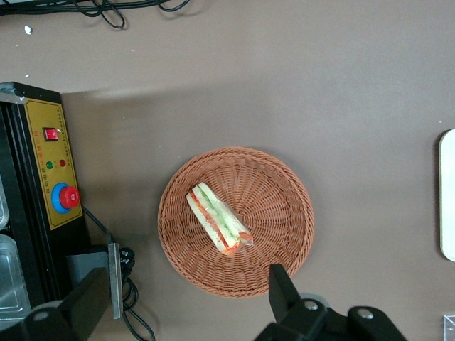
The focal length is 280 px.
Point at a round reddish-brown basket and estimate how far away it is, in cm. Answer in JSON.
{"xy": [284, 214], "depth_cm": 54.7}
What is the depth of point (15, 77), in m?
0.566
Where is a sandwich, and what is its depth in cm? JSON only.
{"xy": [218, 222], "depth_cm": 47.4}
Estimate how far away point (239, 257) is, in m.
0.570
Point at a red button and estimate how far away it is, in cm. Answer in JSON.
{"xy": [70, 197], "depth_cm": 52.9}
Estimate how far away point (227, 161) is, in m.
0.526
